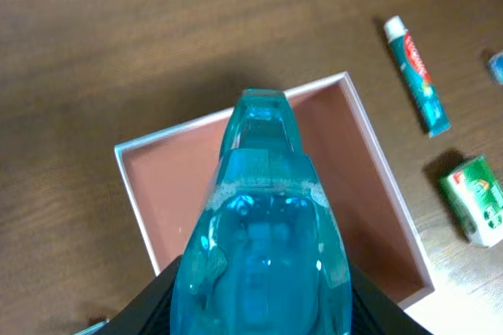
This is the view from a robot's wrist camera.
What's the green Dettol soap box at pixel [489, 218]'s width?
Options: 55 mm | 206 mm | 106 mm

55 mm

